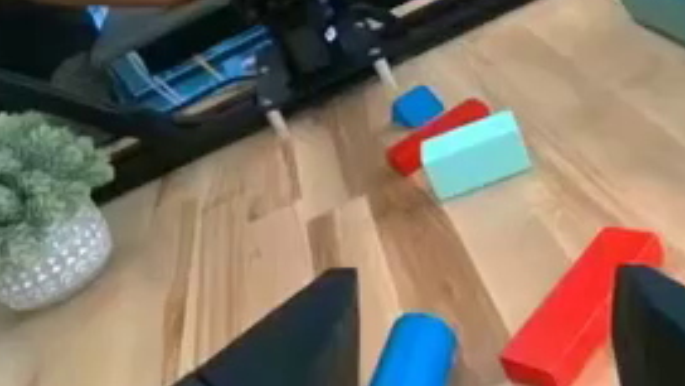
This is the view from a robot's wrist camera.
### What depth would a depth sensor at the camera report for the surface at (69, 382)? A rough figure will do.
approximately 0.52 metres

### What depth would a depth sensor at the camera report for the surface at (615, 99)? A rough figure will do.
approximately 0.52 metres

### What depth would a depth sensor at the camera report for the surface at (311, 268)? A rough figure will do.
approximately 0.51 metres

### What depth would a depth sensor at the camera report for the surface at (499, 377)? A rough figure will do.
approximately 0.36 metres

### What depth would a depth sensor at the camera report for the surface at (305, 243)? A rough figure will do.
approximately 0.54 metres

